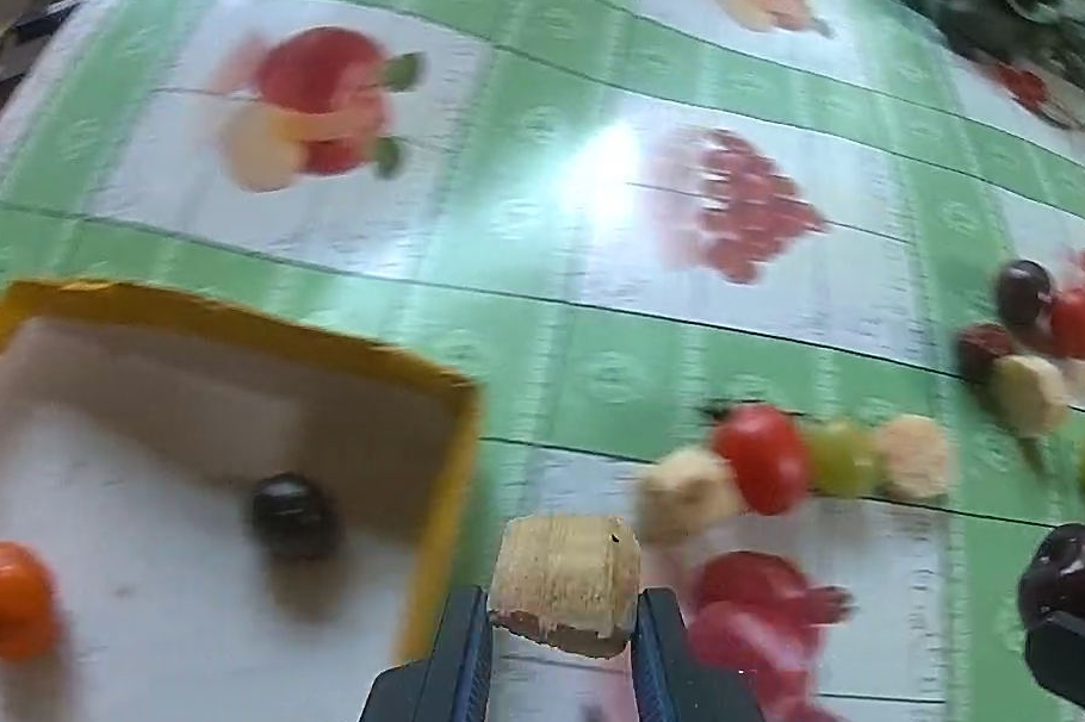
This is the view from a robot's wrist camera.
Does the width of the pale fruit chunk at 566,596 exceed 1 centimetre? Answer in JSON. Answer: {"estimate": true}
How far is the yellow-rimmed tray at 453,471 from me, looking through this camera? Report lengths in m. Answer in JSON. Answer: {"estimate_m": 0.183}
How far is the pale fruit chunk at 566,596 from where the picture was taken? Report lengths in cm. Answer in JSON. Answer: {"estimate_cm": 11.3}
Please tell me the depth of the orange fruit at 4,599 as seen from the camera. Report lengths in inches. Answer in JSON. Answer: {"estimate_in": 6.4}
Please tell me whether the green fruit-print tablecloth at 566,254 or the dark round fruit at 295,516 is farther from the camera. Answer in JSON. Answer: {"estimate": "green fruit-print tablecloth"}
